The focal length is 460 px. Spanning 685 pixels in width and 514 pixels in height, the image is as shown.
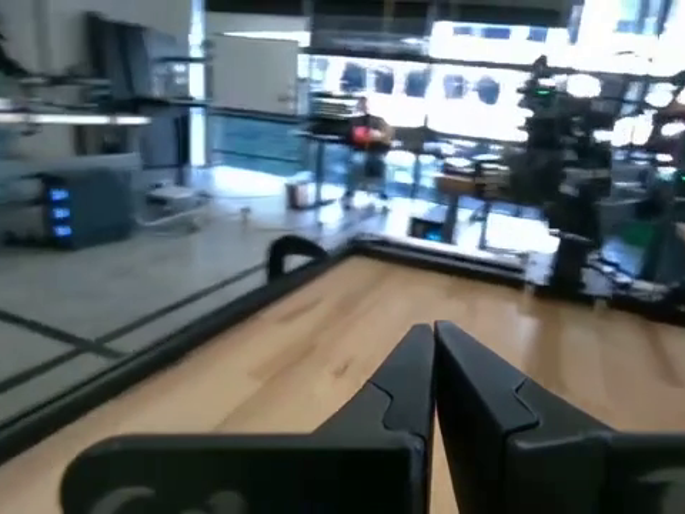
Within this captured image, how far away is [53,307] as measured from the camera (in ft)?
7.938

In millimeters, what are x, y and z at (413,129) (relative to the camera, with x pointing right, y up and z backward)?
(662, 1182, -4256)

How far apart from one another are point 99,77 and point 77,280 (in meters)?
1.661

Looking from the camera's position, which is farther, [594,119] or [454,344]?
[594,119]

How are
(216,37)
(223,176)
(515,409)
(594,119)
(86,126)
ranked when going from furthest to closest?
1. (223,176)
2. (216,37)
3. (86,126)
4. (594,119)
5. (515,409)

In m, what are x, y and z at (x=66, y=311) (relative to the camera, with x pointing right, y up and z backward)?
(-1.335, -0.269, -2.378)

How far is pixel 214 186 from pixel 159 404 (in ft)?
16.465

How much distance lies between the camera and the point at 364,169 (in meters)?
4.544

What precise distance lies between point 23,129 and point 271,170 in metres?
2.290

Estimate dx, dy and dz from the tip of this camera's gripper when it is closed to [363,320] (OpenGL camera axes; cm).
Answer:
(0.6, -5.9, -46.9)

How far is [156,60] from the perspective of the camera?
3.857 metres

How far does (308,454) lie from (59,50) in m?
4.272

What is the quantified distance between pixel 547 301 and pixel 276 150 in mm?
4444

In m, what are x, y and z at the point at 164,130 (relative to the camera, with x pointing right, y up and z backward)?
(-1.468, 1.053, -4.023)

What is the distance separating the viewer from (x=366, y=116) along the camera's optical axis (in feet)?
14.326

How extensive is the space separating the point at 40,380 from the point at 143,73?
2773 mm

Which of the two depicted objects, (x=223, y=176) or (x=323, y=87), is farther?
(x=223, y=176)

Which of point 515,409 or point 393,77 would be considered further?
point 393,77

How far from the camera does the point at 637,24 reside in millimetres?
3375

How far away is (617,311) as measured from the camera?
2.156 feet

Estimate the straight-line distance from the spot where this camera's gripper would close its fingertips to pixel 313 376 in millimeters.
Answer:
362

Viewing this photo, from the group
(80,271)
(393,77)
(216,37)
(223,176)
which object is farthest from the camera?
(223,176)

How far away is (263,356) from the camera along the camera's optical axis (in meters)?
0.484

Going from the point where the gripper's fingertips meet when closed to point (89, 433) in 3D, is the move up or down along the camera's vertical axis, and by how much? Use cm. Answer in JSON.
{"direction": "down", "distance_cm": 11.1}

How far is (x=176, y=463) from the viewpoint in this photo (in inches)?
1.47

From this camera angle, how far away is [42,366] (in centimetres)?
191.1

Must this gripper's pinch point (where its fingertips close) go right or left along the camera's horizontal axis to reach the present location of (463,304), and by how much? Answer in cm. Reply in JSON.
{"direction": "right", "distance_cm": 15.2}
